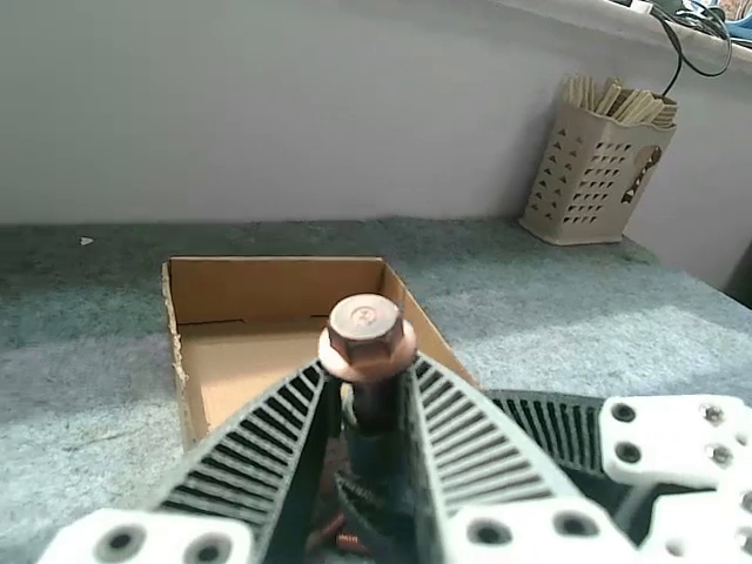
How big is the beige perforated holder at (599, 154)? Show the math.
Actual span ~ 15.0 cm
Edge pixels: (572, 243), (616, 121)
Apparent span = sqrt((616 - 572)**2 + (243 - 121)**2) = 130 px
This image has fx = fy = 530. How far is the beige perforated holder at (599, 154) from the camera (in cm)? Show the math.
Distance = focal length * actual span / apparent span = 530 * 15.0 / 130 = 61.2 cm
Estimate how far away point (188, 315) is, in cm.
35.8
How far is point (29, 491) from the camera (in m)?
0.241
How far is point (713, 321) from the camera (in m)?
0.566
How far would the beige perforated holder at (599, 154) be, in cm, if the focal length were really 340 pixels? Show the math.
Distance = focal length * actual span / apparent span = 340 * 15.0 / 130 = 39.2 cm
